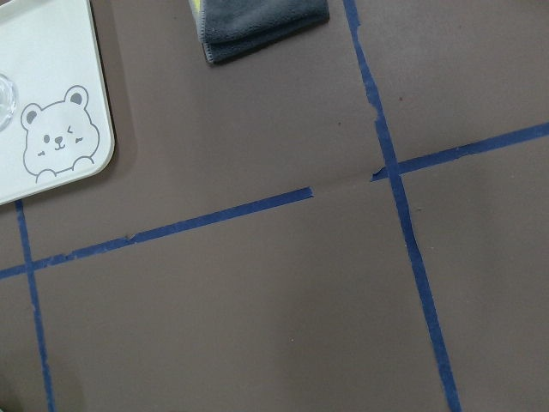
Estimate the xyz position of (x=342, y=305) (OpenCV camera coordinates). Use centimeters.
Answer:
(5.8, 8.8, 34.4)

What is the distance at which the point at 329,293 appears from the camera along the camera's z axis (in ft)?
1.140

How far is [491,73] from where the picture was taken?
1.054 ft

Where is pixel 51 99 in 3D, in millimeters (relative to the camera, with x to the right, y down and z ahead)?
(-249, -116, 438)

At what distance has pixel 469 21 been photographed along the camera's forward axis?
12.90 inches

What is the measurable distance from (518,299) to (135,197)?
1.167 feet

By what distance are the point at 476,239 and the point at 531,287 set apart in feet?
0.174

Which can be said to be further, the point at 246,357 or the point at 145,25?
the point at 145,25

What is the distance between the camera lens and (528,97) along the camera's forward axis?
313 millimetres

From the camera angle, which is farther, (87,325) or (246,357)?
(87,325)

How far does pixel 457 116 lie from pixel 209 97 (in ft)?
0.739

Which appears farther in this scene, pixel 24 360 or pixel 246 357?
pixel 24 360

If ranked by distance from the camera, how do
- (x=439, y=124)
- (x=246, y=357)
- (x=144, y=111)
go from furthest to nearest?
(x=144, y=111) → (x=246, y=357) → (x=439, y=124)

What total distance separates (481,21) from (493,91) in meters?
0.059

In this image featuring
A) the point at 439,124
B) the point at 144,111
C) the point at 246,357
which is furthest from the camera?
the point at 144,111

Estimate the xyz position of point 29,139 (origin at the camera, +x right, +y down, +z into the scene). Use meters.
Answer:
(-0.275, -0.073, 0.443)

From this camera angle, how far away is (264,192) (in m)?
0.368

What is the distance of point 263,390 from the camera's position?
359 millimetres

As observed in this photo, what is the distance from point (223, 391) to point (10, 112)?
15.24 inches

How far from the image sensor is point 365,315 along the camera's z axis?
1.110 ft

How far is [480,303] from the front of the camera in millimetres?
315

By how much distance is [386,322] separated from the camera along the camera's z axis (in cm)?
33.3

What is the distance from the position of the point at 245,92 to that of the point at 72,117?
198 mm
